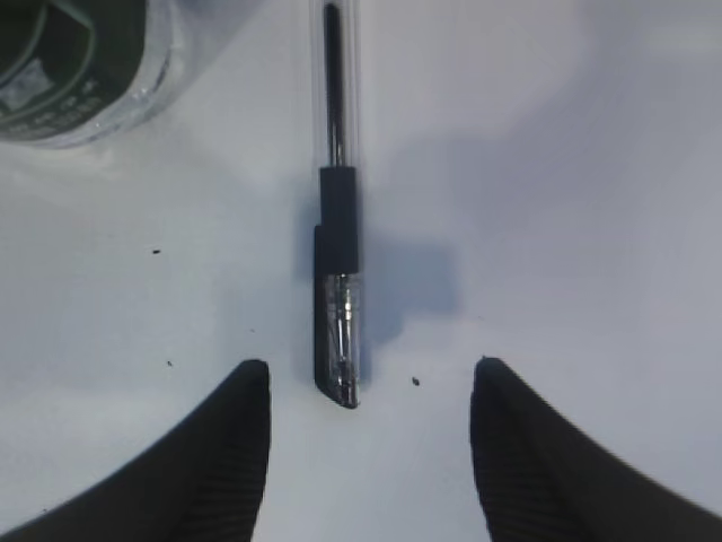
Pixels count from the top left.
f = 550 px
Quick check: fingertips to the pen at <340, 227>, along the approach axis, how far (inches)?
About 1.7 inches along the axis.
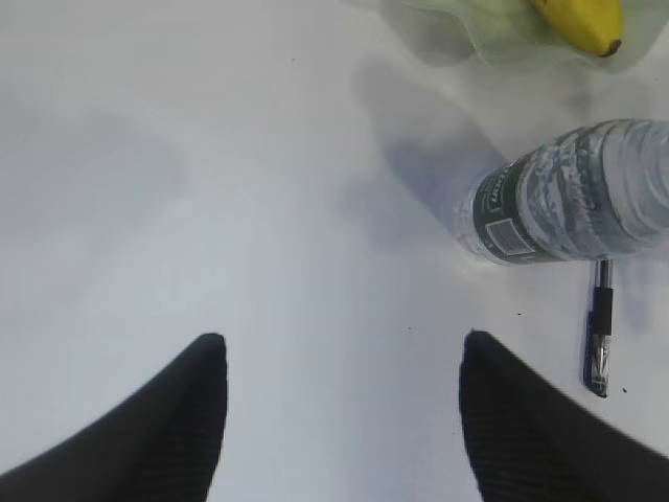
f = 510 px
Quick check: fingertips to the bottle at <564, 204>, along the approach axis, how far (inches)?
About 4.3 inches along the axis.
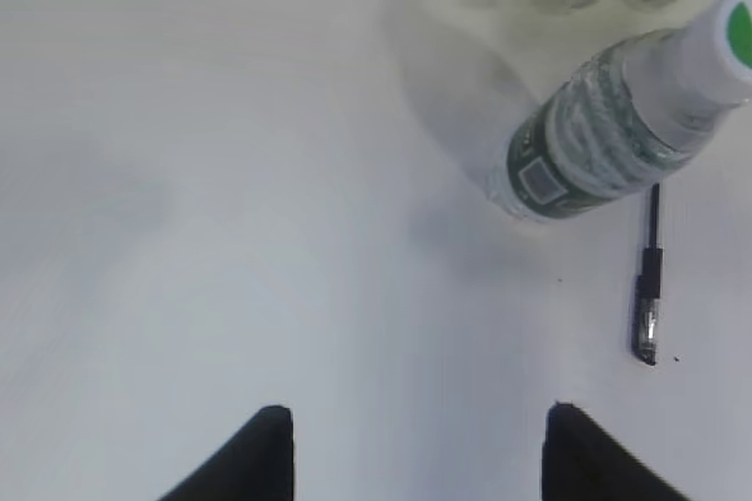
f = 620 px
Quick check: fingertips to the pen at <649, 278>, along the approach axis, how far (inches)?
About 9.6 inches along the axis.
